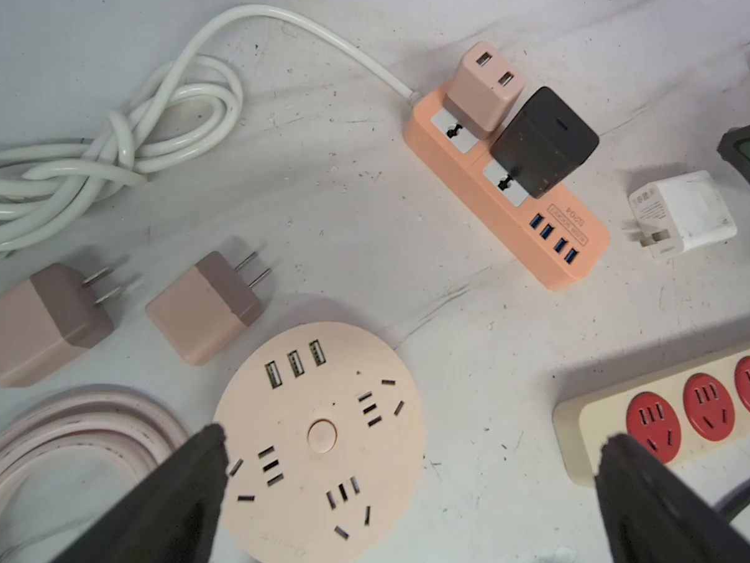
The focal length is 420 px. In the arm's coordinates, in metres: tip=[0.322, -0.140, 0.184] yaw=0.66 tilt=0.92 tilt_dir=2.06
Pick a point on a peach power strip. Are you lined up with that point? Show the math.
Peach power strip: pixel (550, 229)
Going straight down, the gripper lands at: (360, 442)
Error right in the image ≈ 0.120 m
Error up in the image ≈ 0.119 m
Image right, in the arm's axes = (cos(yaw), sin(yaw)) = (cos(0.66), sin(0.66)) = (0.790, 0.613)
Image up, in the arm's axes = (-sin(yaw), cos(yaw)) = (-0.613, 0.790)
Move = error right · image right + error up · image up = 0.120 · (0.790, 0.613) + 0.119 · (-0.613, 0.790) = (0.022, 0.168) m
New position = tip + move = (0.322, -0.140) + (0.022, 0.168) = (0.344, 0.028) m
Distance to move = √(0.022² + 0.168²) = 0.169 m
Lined up (within 0.02 m)? 0.169 ≥ 0.02, so no
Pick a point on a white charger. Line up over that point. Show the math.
White charger: pixel (678, 206)
Going straight down, the gripper lands at: (360, 442)
Error right in the image ≈ 0.227 m
Error up in the image ≈ 0.145 m
Image right, in the arm's axes = (cos(yaw), sin(yaw)) = (cos(0.66), sin(0.66)) = (0.790, 0.613)
Image up, in the arm's axes = (-sin(yaw), cos(yaw)) = (-0.613, 0.790)
Move = error right · image right + error up · image up = 0.227 · (0.790, 0.613) + 0.145 · (-0.613, 0.790) = (0.090, 0.254) m
New position = tip + move = (0.322, -0.140) + (0.090, 0.254) = (0.412, 0.114) m
Distance to move = √(0.090² + 0.254²) = 0.269 m
Lined up already (within 0.02 m)? 0.269 ≥ 0.02, so no
